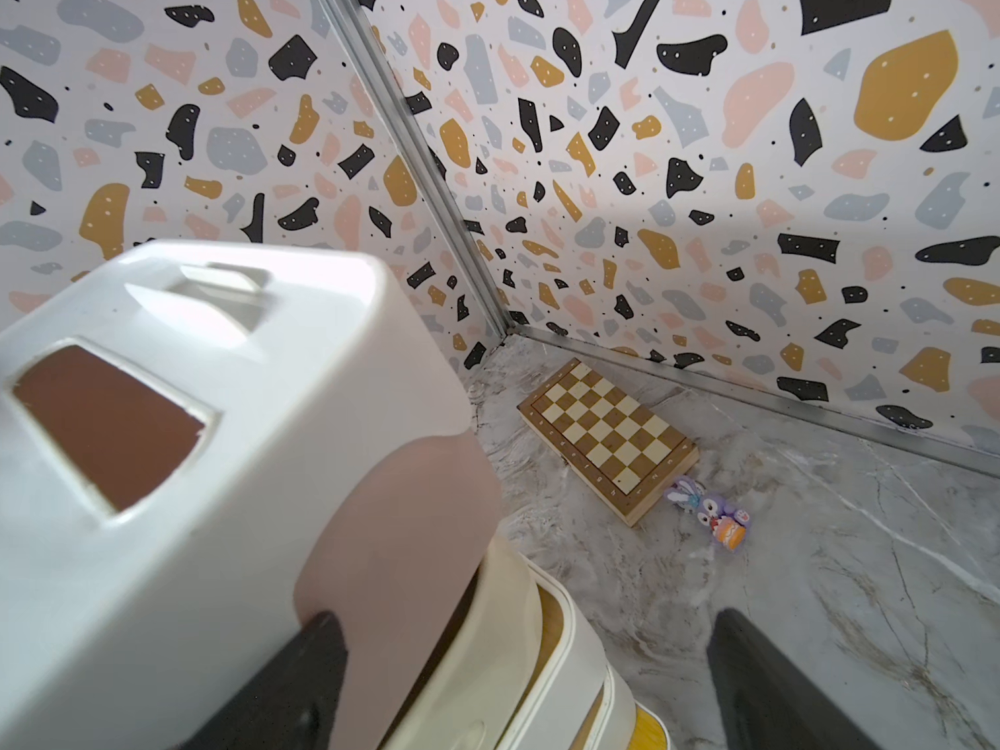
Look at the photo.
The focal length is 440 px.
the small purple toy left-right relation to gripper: right
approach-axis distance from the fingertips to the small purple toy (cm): 28.7
